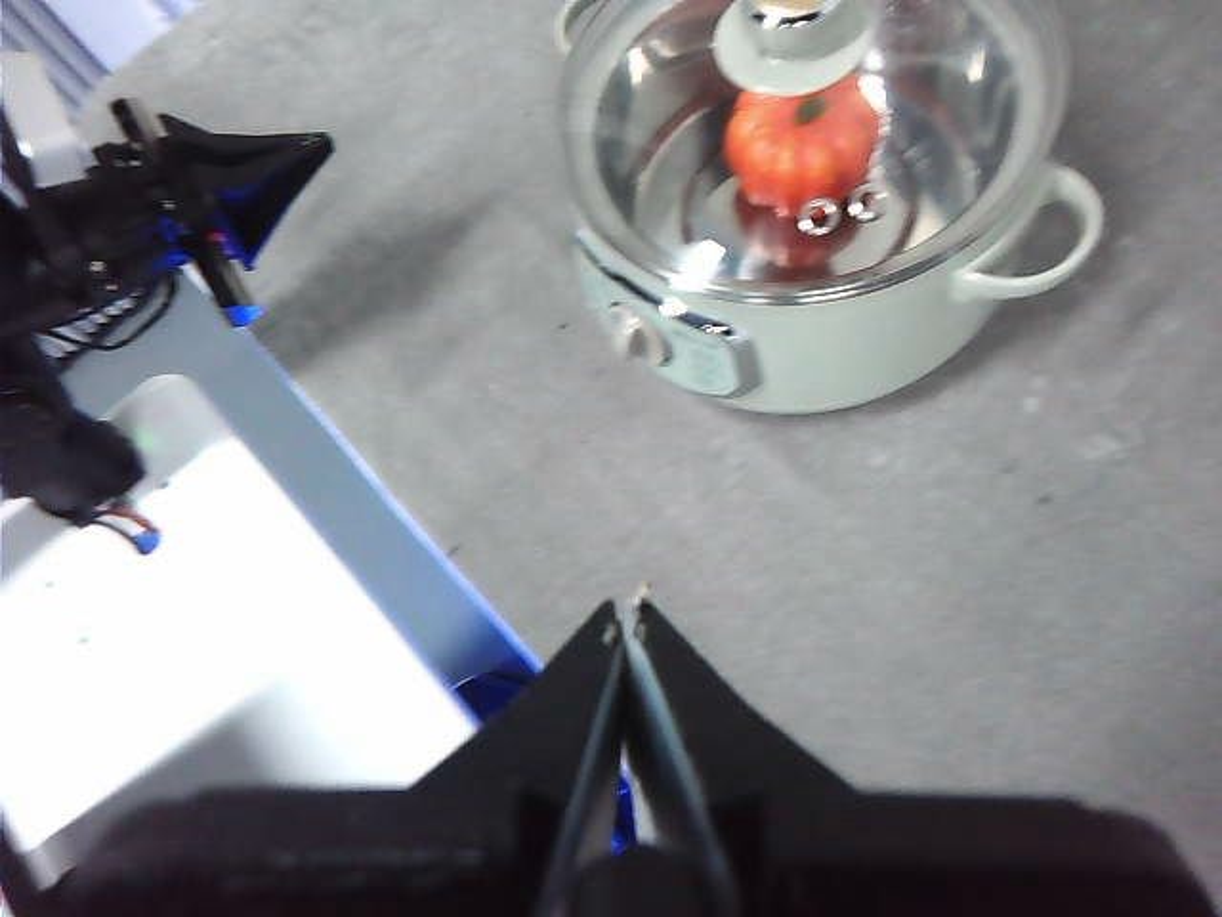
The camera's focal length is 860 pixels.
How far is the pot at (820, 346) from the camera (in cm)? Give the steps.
Real span ≈ 24.0 cm
Edges: (577, 207), (1104, 207)
Span in pixels = 1104 - 577 = 527 px
Depth = focal length × real span / span in pixels = 860 × 24.0 / 527 = 39.2 cm
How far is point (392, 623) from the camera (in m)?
0.50
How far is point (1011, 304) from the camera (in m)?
0.50
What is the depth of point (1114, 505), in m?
0.45
